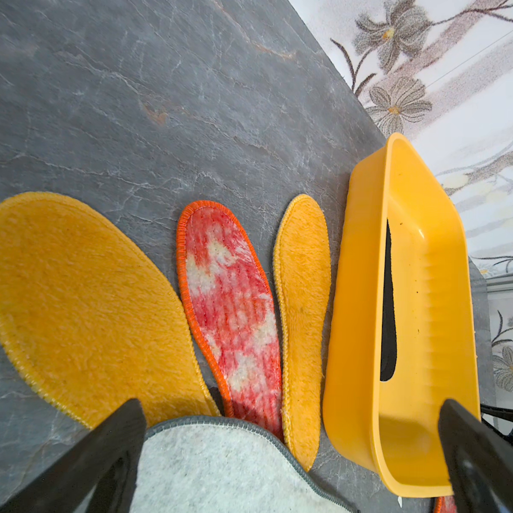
the depth at the red-orange speckled insole seen at 223,280 (centimetres)? Don't use digits.
Twenty-two centimetres.
How far laterally do the gripper fingers have to travel to be aligned with the red-orange speckled insole seen at 223,280 (centimetres)? Don't use digits.
Five centimetres to the left.
How far is the orange-yellow insole seen at 83,305 in front of your fingers, counting only the direction they point (centimetres)? Don't use digits.
Six centimetres.
sideways move needed to align with the orange-yellow insole seen at 83,305 (centimetres)? Don't use digits.
Eleven centimetres to the left.
